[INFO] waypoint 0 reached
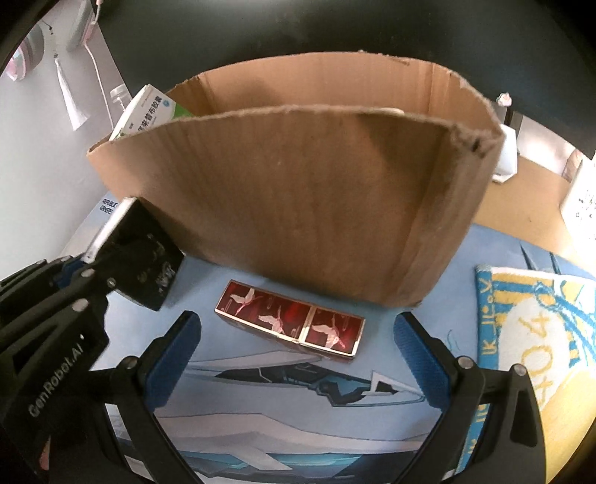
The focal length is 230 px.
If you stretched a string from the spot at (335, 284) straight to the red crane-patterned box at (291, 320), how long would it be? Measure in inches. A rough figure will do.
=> Close to 1in.
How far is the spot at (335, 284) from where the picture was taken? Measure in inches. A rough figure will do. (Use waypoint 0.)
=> The depth is 4in.
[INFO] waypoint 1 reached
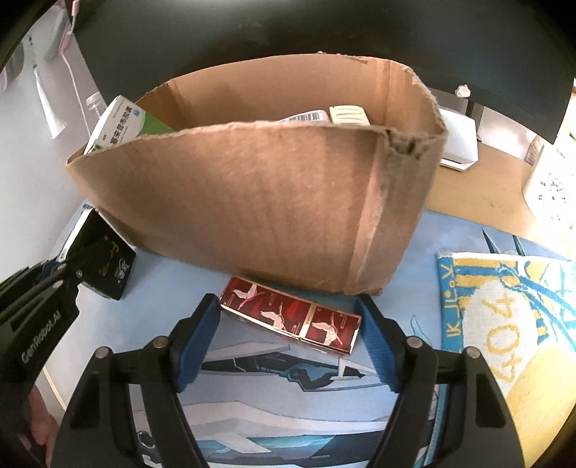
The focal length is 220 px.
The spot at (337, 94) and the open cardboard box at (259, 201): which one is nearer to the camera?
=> That's the open cardboard box at (259, 201).
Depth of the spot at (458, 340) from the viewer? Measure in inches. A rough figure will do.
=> It's 4in away.
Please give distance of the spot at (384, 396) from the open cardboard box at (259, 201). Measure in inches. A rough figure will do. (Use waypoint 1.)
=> They're about 5in apart.
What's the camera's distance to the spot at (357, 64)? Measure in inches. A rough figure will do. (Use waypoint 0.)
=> Around 5in.
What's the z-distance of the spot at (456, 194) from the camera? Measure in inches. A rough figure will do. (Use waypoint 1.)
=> Depth: 7in.
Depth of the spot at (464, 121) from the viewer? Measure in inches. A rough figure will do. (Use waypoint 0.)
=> Close to 3in.
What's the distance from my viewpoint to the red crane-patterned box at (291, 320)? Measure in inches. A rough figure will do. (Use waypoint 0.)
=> The depth is 4in.
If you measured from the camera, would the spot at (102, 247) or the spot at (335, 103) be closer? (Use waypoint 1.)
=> The spot at (102, 247) sits closer.
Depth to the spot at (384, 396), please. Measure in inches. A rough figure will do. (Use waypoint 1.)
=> Around 4in.
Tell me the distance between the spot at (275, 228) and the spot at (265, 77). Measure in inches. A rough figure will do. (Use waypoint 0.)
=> 7in or so.
